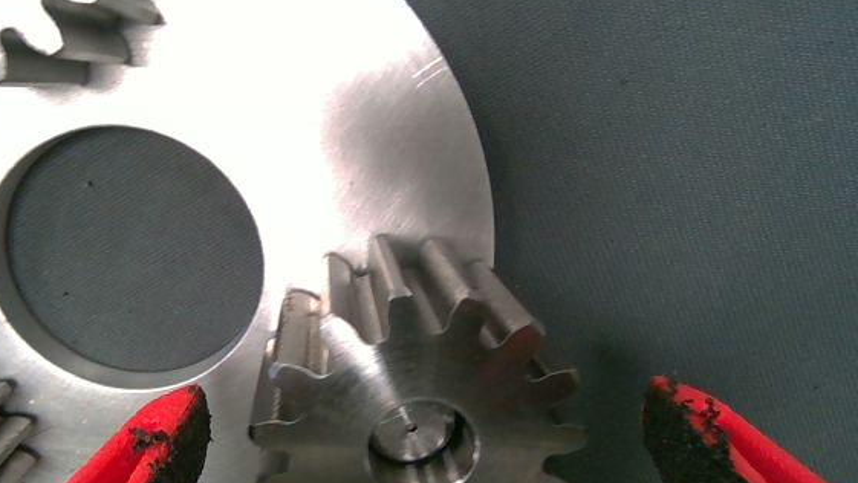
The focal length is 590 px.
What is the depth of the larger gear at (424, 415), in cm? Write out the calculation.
Physical size ≈ 4.5 cm
Endpoints: (265, 368), (554, 455)
Size in pixels = sqrt((554 - 265)^2 + (455 - 368)^2) = 302 px
Depth = focal length * physical size / size in pixels = 590 * 4.5 / 302 = 8.8 cm
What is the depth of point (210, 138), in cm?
10.3
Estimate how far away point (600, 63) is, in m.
0.11
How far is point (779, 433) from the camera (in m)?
0.14
